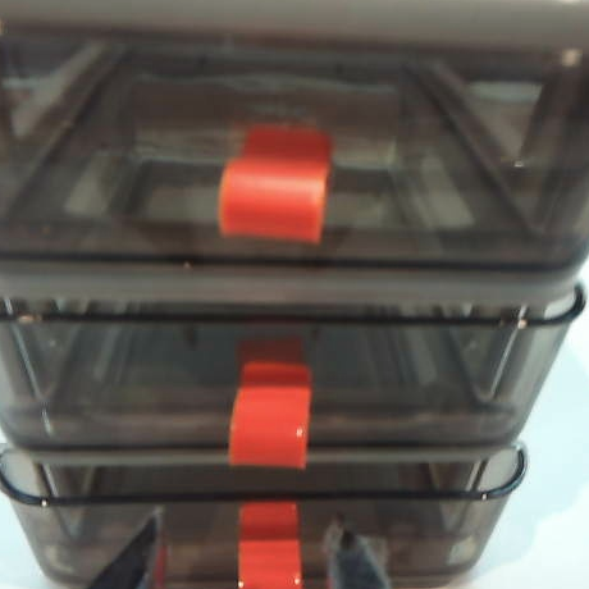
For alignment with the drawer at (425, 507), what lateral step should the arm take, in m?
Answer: right: 0.040
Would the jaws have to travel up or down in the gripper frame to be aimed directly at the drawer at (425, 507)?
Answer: down
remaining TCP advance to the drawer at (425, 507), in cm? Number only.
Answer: 4.3
